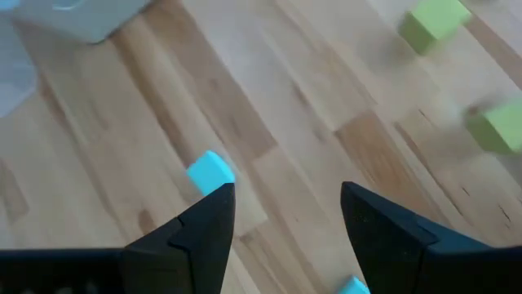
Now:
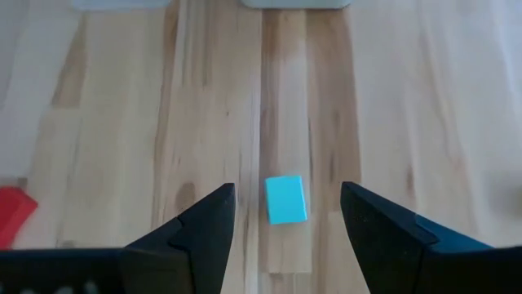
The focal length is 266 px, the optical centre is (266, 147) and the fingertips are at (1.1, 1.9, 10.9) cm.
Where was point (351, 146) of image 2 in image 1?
[239, 99]
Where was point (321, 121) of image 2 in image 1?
[205, 95]
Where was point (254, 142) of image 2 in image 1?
[167, 146]
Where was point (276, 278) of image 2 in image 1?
[247, 240]
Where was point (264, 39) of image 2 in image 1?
[125, 61]
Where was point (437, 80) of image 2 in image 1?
out of view
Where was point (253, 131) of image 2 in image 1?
[161, 138]
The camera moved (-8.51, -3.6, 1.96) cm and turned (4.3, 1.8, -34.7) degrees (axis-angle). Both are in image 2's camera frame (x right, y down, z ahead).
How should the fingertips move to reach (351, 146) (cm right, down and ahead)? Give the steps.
Match in image 1: (239, 99)
Lens distortion: small
Without the rotation = (239, 99) rotated by (-4.3, -1.8, 34.7) degrees = (257, 109)
Shift in x = 257 - 351 = -94 px
Pixels from centre = 257 - 266 = -9 px
Depth = (focal length * move right - pixels from centre * move ahead) / shift = (266 * (-8.51) - (-9) * 1.96) / (-94) = (-2263.66 - (-17.64)) / (-94) = -2246.02 / (-94) = 23.9 cm
Right of the camera = (x - centre x) * depth / focal length = (351 - 266) * 23.9 / 266 = 7.6 cm
Down from the camera = (y - centre y) * depth / focal length = (146 - 147) * 23.9 / 266 = -0.1 cm
From the fingertips = (right, down, depth) - fingertips = (7.6, -0.1, 23.9) - (1.1, 1.9, 10.9) = (6.5, -2.0, 13.0) cm
Between the fingers? no
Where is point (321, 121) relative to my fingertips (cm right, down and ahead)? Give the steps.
Match in image 1: (205, 95)
Lens distortion: small
Without the rotation = (205, 95) rotated by (-4.3, -1.8, 34.7) degrees = (232, 87)
Shift in x = 232 - 321 = -89 px
Pixels from centre = 232 - 266 = -34 px
Depth = (focal length * move right - pixels from centre * move ahead) / shift = (266 * (-8.51) - (-34) * 1.96) / (-89) = (-2263.66 - (-66.64)) / (-89) = -2197.02 / (-89) = 24.7 cm
Right of the camera = (x - centre x) * depth / focal length = (321 - 266) * 24.7 / 266 = 5.1 cm
Down from the camera = (y - centre y) * depth / focal length = (121 - 147) * 24.7 / 266 = -2.4 cm
From the fingertips = (right, down, depth) - fingertips = (5.1, -2.4, 24.7) - (1.1, 1.9, 10.9) = (4.0, -4.3, 13.8) cm
Between the fingers? no
